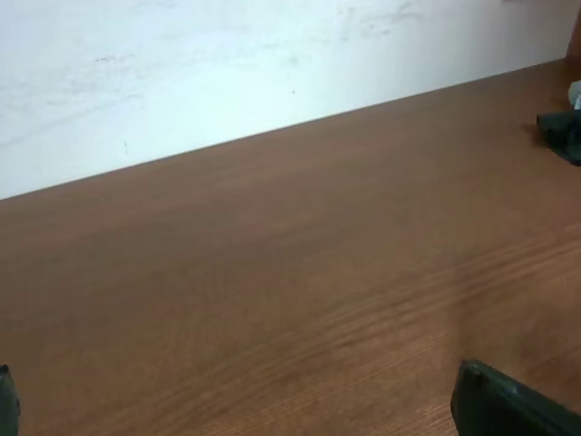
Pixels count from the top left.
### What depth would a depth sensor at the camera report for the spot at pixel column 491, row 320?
About 352 mm from the camera.

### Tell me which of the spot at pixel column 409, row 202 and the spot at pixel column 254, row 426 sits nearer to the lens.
Pretty sure it's the spot at pixel column 254, row 426.

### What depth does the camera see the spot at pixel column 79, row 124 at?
Maybe 561 mm.

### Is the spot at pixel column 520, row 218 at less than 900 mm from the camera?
yep

